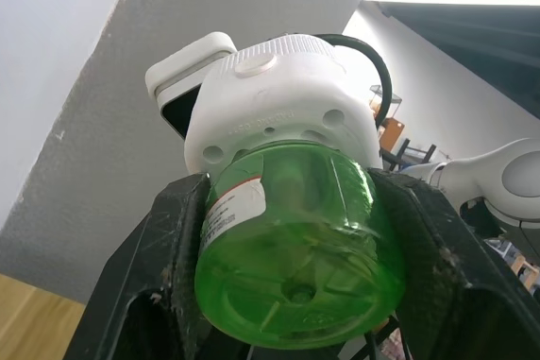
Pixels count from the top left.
In the real world, how wide is the green liquid bottle in centimeters? Leave out the unit.
3.9
Report the depth value at the green liquid bottle. I need it in centimeters. Leave out the unit.
7.2
